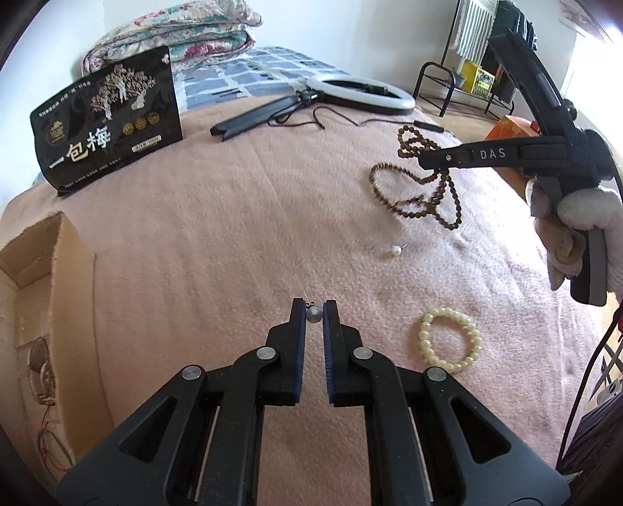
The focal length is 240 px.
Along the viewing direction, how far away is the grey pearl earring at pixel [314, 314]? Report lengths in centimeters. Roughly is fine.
12 centimeters.
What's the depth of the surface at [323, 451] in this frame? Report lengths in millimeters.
108 millimeters.
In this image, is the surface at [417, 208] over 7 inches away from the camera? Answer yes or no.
Yes.
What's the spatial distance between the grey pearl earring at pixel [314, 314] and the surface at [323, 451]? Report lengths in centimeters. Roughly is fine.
9 centimeters.
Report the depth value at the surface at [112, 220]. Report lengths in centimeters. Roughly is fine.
19 centimeters.
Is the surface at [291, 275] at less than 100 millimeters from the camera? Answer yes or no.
No.
